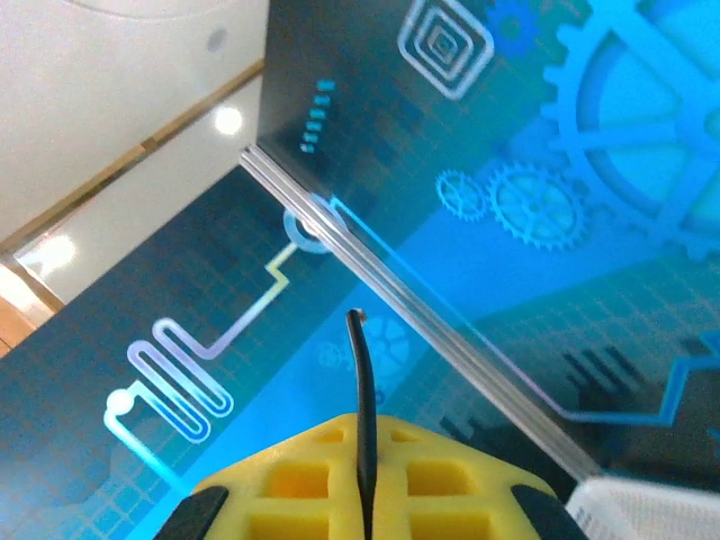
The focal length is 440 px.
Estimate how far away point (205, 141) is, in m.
2.677
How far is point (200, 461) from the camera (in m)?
0.723
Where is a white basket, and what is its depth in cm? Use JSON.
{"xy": [613, 509], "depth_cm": 68.3}
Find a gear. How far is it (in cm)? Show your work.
Position in the image: (536, 203)
Edge pixels: (488, 190), (585, 222)
Apparent size = √((585 - 488)² + (222 - 190)²) = 102 px
True size ≈ 11.6 cm
Distance from the camera = focal length · true size / apparent size = 440 · 11.6 / 102 = 50.0 cm
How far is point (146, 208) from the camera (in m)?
2.499
